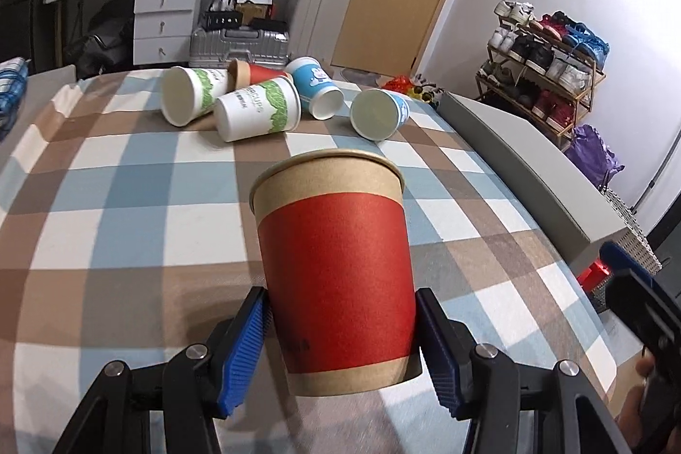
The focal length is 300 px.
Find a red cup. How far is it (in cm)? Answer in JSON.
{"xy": [329, 211], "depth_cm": 9.9}
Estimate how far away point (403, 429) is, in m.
0.15
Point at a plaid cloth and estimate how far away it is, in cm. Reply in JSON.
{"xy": [117, 239], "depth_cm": 18.0}
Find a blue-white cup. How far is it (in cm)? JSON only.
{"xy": [321, 97], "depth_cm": 36.8}
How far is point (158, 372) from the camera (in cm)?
6.7
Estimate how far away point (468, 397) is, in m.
0.06
